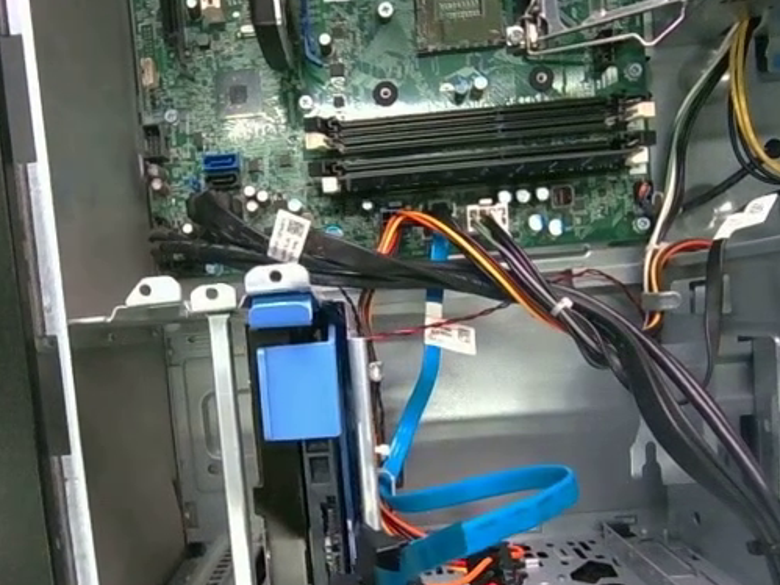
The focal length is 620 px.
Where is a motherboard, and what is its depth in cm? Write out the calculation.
Pixel: (338, 104)
Endpoints: (141, 114), (651, 114)
Apparent size = 651 − 141 = 510 px
True size ≈ 24.0 cm
Depth = focal length × true size ÷ apparent size = 620 × 24.0 ÷ 510 = 29.2 cm
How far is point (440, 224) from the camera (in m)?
0.262
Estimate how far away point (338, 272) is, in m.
0.244
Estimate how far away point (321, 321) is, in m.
0.181
